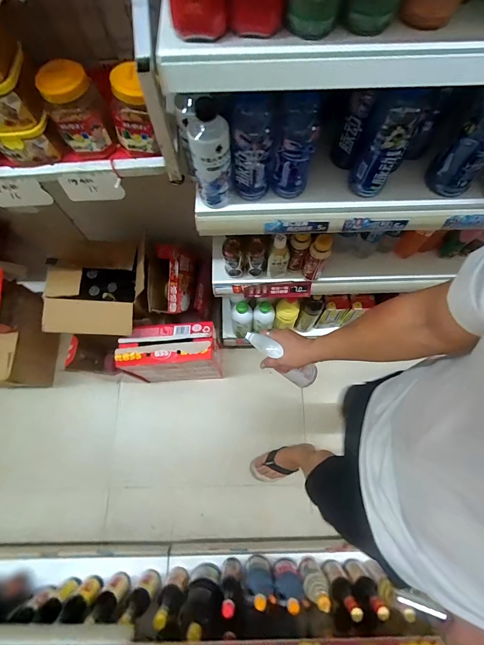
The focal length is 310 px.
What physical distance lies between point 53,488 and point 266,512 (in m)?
0.852

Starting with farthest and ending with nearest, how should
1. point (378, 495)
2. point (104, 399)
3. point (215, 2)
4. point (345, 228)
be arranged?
point (104, 399) → point (345, 228) → point (378, 495) → point (215, 2)

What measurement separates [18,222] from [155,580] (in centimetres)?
127.3

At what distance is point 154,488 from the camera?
48.86 inches

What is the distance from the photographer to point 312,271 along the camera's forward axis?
0.840 metres

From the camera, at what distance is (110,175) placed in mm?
537

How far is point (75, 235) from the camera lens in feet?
3.724

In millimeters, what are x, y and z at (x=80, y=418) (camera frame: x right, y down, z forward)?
(-692, 411, 1325)

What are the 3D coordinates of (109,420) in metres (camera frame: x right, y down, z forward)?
(-0.568, 0.418, 1.327)

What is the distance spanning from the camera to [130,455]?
129.1 centimetres

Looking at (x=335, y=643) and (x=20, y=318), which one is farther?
(x=20, y=318)

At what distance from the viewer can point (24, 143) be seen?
49.7cm

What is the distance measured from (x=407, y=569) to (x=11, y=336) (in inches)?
51.31

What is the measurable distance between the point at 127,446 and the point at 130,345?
0.568 meters

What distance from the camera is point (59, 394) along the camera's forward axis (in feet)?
4.430

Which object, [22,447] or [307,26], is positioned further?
[22,447]

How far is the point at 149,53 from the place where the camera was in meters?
0.390

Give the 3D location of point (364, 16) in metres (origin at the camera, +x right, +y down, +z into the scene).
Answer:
(0.133, -0.332, 0.328)

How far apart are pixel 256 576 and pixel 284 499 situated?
325 millimetres

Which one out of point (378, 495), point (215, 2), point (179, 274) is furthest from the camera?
point (179, 274)

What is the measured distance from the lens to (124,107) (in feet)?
1.530

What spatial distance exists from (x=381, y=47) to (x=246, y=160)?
23.3 centimetres

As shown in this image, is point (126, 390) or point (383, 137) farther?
point (126, 390)
